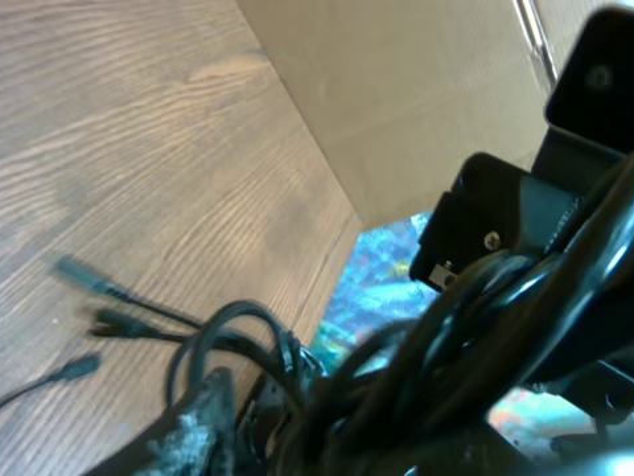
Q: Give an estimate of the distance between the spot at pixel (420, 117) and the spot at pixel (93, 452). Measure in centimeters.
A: 71.3 cm.
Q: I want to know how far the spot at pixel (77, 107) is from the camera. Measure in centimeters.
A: 46.5 cm.
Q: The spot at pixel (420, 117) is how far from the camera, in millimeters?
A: 805 mm.
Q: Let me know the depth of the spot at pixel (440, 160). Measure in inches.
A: 33.0 in.
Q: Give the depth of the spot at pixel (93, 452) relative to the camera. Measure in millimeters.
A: 380 mm.
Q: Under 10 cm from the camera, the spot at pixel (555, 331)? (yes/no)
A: Yes.
